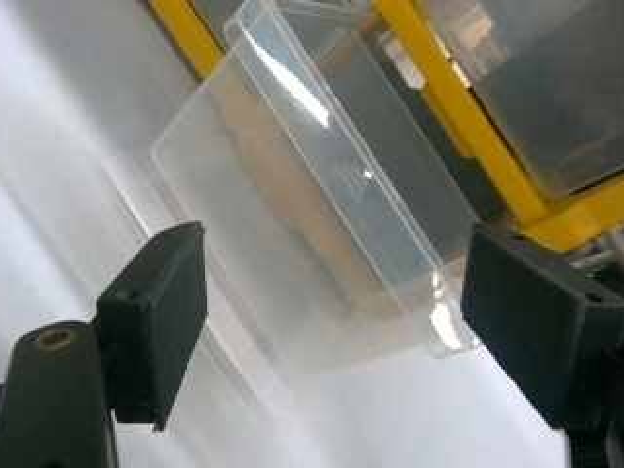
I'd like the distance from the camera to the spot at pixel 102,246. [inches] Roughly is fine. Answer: That's 6 inches.
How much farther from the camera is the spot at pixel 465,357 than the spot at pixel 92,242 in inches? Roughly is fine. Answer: by 8 inches
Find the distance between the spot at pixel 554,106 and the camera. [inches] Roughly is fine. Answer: Roughly 7 inches.
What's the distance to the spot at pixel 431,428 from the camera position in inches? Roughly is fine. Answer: 11 inches from the camera.
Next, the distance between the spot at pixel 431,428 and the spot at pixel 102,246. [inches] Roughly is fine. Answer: The distance is about 9 inches.
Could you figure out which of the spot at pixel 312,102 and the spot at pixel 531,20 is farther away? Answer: The spot at pixel 531,20, I'd say.
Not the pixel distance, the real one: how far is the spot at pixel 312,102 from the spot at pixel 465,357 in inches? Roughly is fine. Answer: approx 12 inches
